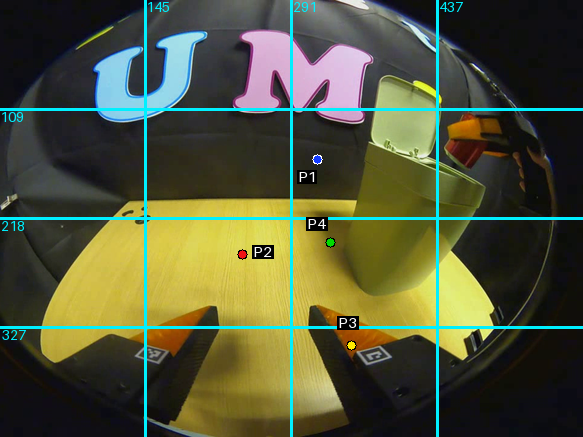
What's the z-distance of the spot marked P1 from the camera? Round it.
Relative to the camera, the spot marked P1 sits at a depth of 0.55 m.

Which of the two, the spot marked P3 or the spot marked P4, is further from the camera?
Between the spot marked P3 and the spot marked P4, the object deeper in the scene is the spot marked P4.

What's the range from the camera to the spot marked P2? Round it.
The camera is separated from the spot marked P2 by 0.42 m.

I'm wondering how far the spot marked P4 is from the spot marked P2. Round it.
In the real scene, the spot marked P2 and the spot marked P4 are separated by 0.23 m, point to point.

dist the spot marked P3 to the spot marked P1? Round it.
A string stretched from the spot marked P3 to the spot marked P1 would measure 0.54 m.

